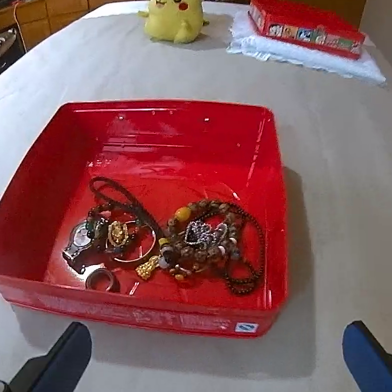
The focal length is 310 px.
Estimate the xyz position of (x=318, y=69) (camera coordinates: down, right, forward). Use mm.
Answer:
(-271, 245, 566)

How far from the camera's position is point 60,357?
81mm

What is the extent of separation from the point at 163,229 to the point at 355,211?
21.1 cm

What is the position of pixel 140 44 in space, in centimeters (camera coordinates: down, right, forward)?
(-34.2, -12.7, 62.4)

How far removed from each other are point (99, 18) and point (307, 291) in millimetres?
969

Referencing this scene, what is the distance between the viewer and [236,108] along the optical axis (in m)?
0.326

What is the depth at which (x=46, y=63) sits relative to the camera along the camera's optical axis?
59.8 centimetres

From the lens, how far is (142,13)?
591 mm

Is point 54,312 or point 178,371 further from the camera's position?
point 54,312

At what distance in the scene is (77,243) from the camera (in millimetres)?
268

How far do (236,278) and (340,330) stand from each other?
4.09 inches

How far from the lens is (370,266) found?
0.868 feet

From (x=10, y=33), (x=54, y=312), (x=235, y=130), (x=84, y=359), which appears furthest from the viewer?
(x=10, y=33)

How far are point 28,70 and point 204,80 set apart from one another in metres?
0.414

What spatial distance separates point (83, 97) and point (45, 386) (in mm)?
479

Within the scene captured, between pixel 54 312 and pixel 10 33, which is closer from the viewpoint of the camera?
pixel 54 312

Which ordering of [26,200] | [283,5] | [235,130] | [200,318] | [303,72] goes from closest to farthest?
1. [200,318]
2. [26,200]
3. [235,130]
4. [303,72]
5. [283,5]

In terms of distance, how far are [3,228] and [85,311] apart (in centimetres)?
11.4

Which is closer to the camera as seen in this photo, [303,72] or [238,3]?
[303,72]

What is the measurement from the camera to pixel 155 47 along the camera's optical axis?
60.5 centimetres

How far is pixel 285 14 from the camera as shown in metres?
0.602

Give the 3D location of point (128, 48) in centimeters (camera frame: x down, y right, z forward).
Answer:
(-32.6, -14.9, 61.1)

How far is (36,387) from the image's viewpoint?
2.50 inches
